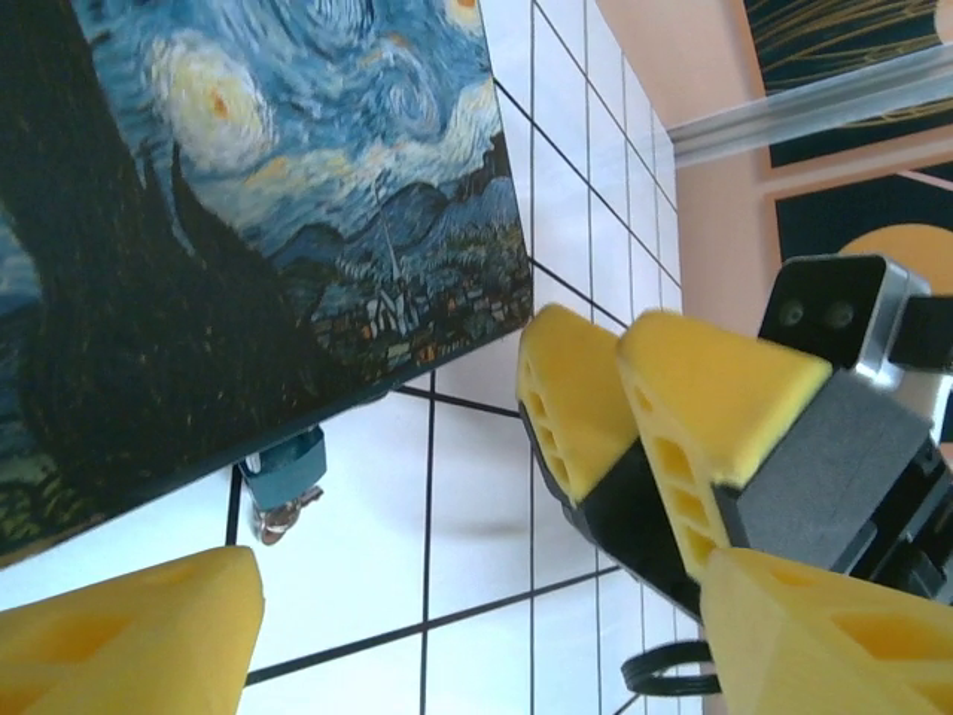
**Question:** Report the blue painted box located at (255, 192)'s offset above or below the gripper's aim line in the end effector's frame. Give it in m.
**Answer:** Move the gripper 0.052 m up.

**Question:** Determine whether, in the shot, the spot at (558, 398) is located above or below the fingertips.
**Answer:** The spot at (558, 398) appears above the fingertips in the shot.

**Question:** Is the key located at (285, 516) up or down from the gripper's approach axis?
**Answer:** Go down.

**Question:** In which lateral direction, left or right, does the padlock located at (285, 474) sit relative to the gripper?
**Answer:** I'd say left.

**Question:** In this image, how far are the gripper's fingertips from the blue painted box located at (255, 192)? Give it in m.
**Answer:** I'd put it at 0.079 m.

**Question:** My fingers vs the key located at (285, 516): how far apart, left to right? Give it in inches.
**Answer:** 2.5 in to the left, more or less.

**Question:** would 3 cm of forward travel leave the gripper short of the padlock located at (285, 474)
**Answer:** yes

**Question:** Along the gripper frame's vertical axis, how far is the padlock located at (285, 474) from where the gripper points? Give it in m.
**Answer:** Shift 0.034 m down.

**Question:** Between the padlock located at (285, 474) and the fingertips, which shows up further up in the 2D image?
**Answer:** The padlock located at (285, 474) is further up in the 2D image.

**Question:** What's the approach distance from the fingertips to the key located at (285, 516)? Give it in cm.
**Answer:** The key located at (285, 516): 8.1 cm.

